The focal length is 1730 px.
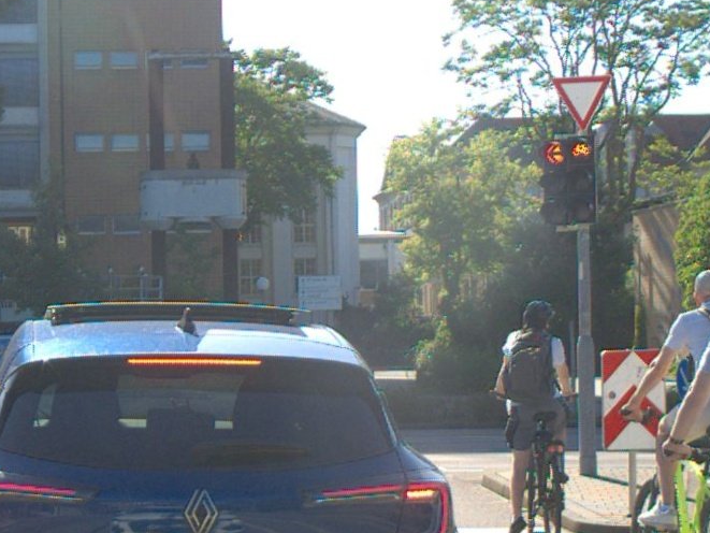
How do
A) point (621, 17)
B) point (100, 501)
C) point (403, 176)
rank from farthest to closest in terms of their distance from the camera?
point (403, 176)
point (621, 17)
point (100, 501)

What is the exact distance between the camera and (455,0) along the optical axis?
69577mm

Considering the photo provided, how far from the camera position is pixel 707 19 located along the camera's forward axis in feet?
231

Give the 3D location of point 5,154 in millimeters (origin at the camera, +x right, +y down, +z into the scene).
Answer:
(-15999, -4947, 78577)

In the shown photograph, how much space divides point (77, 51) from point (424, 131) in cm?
1634

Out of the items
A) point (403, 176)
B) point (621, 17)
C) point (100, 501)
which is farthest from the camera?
point (403, 176)

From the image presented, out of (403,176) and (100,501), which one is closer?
(100,501)

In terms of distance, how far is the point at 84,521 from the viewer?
4788mm

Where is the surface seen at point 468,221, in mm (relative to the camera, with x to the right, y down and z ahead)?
(4911, -1833, 77037)

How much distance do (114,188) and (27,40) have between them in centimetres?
766

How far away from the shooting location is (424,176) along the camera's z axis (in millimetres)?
80178

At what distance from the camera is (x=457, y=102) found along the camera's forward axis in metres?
73.5

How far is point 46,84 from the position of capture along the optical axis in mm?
78670

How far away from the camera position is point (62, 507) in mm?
4786

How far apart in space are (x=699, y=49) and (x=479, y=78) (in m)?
10.4

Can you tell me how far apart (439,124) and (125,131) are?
15.3 m

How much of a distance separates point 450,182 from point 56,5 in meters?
19.6

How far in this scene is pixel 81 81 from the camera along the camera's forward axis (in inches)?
3109

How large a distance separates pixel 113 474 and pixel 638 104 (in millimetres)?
68447

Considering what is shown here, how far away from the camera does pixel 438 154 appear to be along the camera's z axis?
263 ft

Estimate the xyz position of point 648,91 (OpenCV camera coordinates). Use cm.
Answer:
(1112, -631, 6790)

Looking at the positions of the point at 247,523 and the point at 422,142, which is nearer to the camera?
the point at 247,523
